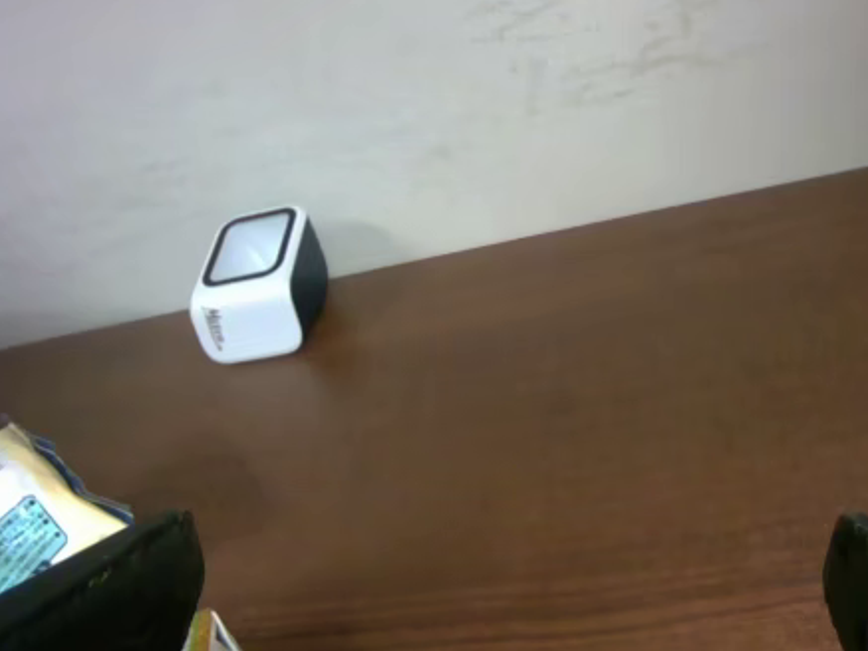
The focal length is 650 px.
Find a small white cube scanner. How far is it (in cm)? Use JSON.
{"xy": [259, 298], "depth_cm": 51.0}
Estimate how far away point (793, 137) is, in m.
0.578
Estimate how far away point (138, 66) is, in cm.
55.6
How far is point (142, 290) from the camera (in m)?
0.665
